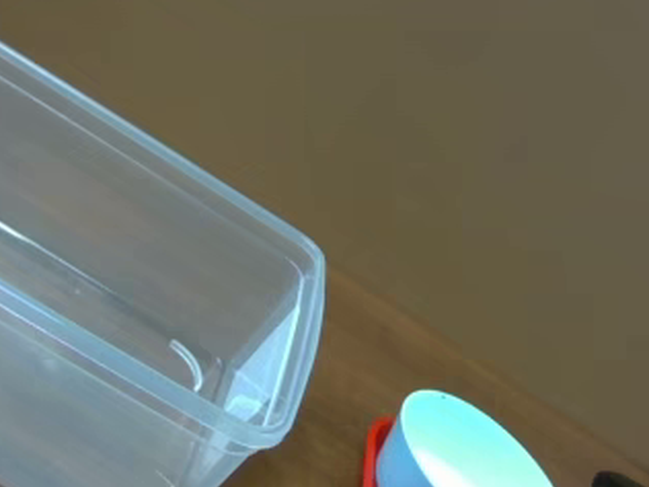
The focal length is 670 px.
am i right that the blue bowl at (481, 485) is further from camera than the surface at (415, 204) nope
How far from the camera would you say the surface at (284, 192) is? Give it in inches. 24.4 inches or so.
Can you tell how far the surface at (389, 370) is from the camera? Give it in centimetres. About 53.8 centimetres.
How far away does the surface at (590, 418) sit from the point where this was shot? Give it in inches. Roughly 26.3 inches from the viewpoint.
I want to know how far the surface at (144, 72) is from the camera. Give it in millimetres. Roughly 594 millimetres from the viewpoint.
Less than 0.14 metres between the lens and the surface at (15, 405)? nope
